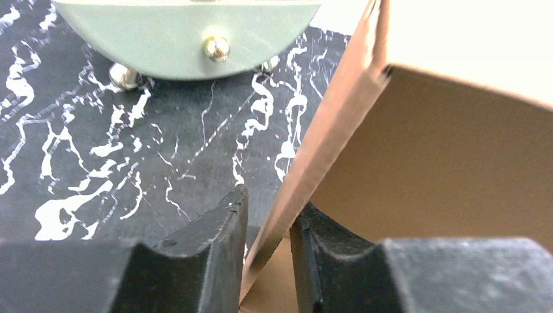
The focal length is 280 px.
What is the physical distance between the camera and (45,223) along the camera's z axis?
0.186 m

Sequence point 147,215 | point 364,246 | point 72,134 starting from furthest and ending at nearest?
point 72,134, point 147,215, point 364,246

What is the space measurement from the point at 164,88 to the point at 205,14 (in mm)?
92

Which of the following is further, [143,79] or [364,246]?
[143,79]

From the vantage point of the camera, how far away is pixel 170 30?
0.222m

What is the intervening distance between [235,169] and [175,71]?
0.104 m

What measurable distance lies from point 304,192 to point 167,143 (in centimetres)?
19.1

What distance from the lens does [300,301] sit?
10.9 cm

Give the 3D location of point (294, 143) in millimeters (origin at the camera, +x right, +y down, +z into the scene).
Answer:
(23, -15, 277)

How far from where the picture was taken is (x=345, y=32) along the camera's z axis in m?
0.444

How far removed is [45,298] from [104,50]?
0.760 ft

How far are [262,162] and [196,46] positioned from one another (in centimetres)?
11.6

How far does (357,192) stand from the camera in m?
0.141

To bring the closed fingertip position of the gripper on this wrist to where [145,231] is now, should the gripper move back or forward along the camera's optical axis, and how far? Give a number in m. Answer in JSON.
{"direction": "forward", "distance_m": 0.048}

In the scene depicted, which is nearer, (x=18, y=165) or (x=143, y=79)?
(x=18, y=165)

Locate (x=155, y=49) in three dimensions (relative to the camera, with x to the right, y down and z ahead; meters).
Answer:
(-0.094, -0.090, 0.228)

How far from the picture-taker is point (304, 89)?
13.06 inches

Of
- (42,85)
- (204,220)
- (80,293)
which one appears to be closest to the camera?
(80,293)

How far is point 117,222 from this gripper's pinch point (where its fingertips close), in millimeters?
119

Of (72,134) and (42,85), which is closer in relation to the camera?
(72,134)

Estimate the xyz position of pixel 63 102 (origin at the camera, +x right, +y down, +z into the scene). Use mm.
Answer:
(-184, -50, 246)

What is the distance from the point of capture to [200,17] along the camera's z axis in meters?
0.223

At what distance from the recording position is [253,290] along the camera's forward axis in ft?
0.603

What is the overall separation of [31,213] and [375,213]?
22.0 centimetres

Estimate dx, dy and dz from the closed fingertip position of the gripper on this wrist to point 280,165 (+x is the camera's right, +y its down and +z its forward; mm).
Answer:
(10, -12, 108)

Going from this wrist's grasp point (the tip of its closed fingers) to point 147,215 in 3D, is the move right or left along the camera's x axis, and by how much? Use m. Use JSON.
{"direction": "left", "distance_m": 0.088}

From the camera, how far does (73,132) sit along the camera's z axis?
0.757 ft
